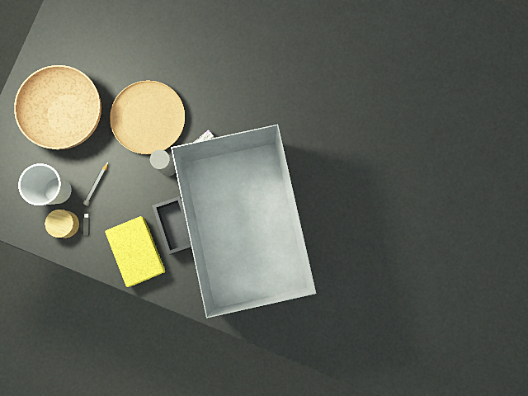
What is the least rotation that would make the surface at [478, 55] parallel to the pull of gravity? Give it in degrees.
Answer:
90°.
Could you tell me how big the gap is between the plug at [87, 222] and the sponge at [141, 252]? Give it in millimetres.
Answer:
36 millimetres.
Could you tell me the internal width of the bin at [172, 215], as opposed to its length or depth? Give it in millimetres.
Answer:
39 millimetres.
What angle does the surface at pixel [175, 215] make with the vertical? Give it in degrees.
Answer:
90°.
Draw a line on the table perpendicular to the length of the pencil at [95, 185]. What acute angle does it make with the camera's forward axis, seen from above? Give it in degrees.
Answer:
64°.
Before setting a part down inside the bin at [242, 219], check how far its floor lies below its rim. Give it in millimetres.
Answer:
145 millimetres.
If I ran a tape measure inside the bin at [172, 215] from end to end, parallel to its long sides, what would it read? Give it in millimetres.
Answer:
78 millimetres.
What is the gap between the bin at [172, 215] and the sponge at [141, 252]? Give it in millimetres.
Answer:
18 millimetres.
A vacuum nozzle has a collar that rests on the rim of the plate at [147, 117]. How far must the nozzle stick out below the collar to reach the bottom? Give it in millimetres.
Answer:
14 millimetres.
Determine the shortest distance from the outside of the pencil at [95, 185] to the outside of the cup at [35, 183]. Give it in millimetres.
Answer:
28 millimetres.
